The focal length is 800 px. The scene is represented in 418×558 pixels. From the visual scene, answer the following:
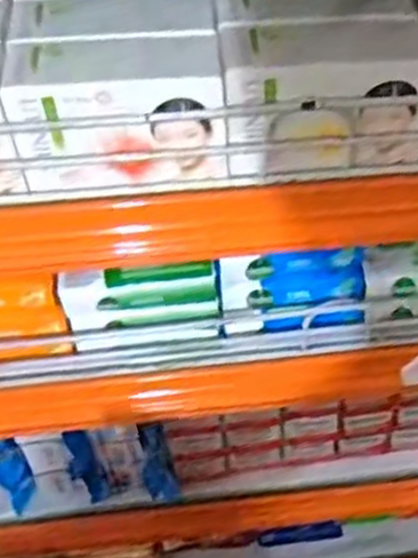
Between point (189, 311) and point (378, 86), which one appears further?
point (189, 311)

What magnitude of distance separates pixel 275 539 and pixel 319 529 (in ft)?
0.153

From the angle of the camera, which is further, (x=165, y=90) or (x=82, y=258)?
(x=82, y=258)

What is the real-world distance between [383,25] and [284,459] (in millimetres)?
388

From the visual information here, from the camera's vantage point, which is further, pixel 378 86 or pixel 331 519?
pixel 331 519

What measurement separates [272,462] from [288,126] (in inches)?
14.50

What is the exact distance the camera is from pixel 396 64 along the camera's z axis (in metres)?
0.350

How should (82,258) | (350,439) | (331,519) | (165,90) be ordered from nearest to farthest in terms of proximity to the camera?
1. (165,90)
2. (82,258)
3. (350,439)
4. (331,519)

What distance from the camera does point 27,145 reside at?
367mm

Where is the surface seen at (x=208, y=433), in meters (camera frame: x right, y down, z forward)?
(0.000, 0.118, 0.610)

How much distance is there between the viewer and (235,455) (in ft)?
2.123

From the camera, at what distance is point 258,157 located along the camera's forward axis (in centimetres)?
37.5

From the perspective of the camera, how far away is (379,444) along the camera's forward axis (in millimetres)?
654

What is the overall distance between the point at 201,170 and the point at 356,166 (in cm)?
7.5

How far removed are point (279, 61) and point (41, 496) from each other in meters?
0.440

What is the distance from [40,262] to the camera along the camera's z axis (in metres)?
0.444

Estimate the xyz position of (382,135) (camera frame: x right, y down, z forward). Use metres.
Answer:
(0.081, -0.067, 0.374)

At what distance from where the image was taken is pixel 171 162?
37.7 cm

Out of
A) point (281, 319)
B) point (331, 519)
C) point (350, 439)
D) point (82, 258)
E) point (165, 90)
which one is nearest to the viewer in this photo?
point (165, 90)

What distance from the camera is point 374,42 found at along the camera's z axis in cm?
35.5

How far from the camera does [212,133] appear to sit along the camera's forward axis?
365 millimetres

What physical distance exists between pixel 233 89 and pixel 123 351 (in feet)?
0.677

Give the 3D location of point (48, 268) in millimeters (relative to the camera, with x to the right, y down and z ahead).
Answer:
(-86, -5, 448)
